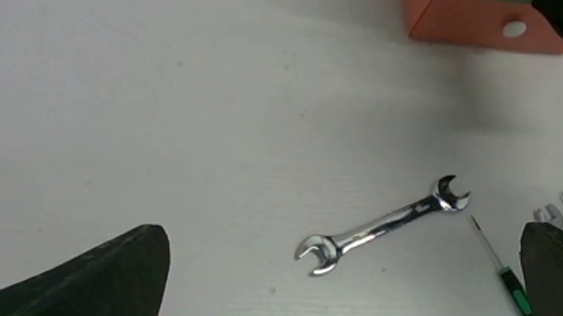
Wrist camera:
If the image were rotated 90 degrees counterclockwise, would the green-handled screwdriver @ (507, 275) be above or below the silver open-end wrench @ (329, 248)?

above

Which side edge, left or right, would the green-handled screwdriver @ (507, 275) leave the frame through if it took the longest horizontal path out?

left

